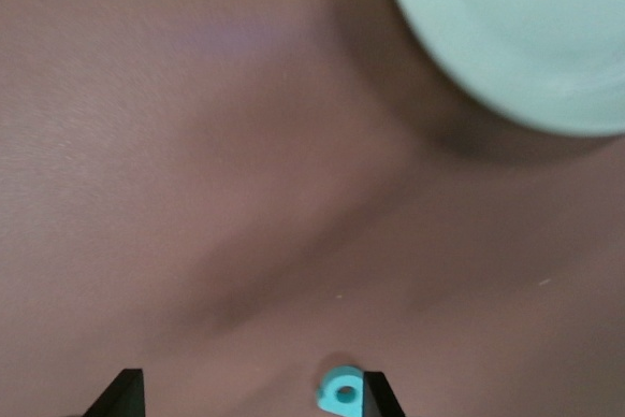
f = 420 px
Q: Are the gripper fingertips closer than 4 inches to the green plate at (518,49)?
A: nope
